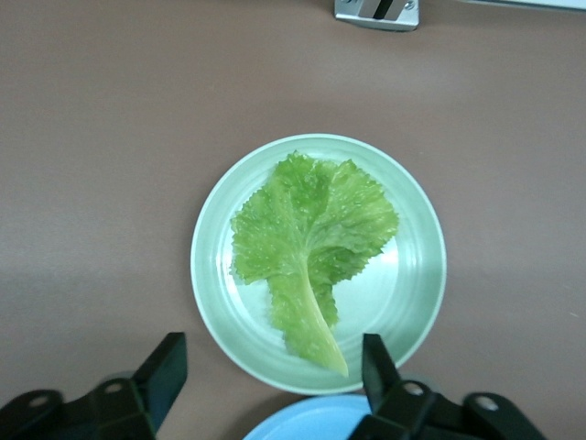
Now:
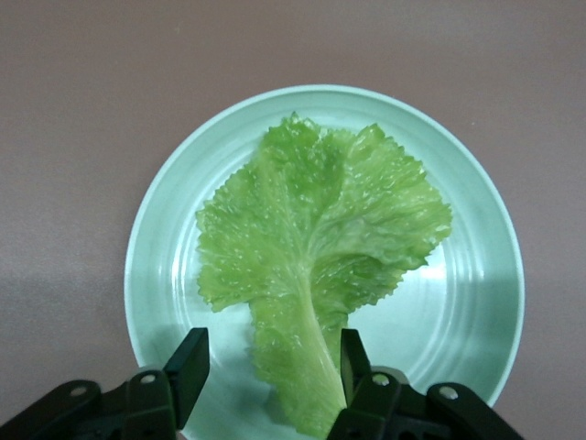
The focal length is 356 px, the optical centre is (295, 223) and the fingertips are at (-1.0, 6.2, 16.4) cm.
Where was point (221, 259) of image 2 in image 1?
[248, 251]
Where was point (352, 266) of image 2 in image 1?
[334, 254]
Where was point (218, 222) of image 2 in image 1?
[245, 225]
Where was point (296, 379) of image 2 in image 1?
[298, 326]
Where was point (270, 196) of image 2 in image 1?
[280, 209]
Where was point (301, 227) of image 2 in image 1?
[301, 229]
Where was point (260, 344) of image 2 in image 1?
[275, 305]
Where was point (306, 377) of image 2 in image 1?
[305, 325]
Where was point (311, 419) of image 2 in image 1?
[309, 349]
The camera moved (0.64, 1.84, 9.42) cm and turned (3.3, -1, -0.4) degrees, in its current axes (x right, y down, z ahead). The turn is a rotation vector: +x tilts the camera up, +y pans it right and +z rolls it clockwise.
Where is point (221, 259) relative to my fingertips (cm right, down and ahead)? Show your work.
In image 1: (248, 251)
Lens distortion: small
Without the rotation = (248, 251) rotated by (-3.3, 1, 0.4) degrees = (254, 271)
Shift in x = 254 − 221 = 33 px
Pixels from centre = 254 − 295 = -41 px
Depth = (focal length × move right − pixels from centre × move ahead) ÷ shift = (356 × 0.64 − (-41) × 9.42) ÷ 33 = (227.84 − (-386.22)) ÷ 33 = 614.06 ÷ 33 = 18.6 cm
Right of the camera = (x − centre x) × depth ÷ focal length = (221 − 295) × 18.6 ÷ 356 = -3.9 cm
Down from the camera = (y − centre y) × depth ÷ focal length = (259 − 223) × 18.6 ÷ 356 = 1.9 cm
Offset = (right, down, depth) − fingertips = (-3.9, 1.9, 18.6) − (-1.0, 6.2, 16.4) = (-2.9, -4.3, 2.2) cm
If I closed now, would that point be between the fingertips? no
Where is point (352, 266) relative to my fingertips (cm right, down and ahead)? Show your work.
In image 1: (334, 254)
Lens distortion: small, but the point shifts too little to triangulate reliably
Estimated depth ≈ 17.9 cm
Right of the camera = (x − centre x) × depth ÷ focal length = (352 − 295) × 17.9 ÷ 356 = 2.9 cm
Down from the camera = (y − centre y) × depth ÷ focal length = (266 − 223) × 17.9 ÷ 356 = 2.2 cm
Offset = (right, down, depth) − fingertips = (2.9, 2.2, 17.9) − (-1.0, 6.2, 16.4) = (3.9, -4.0, 1.5) cm
If I closed now, would that point be between the fingertips? no
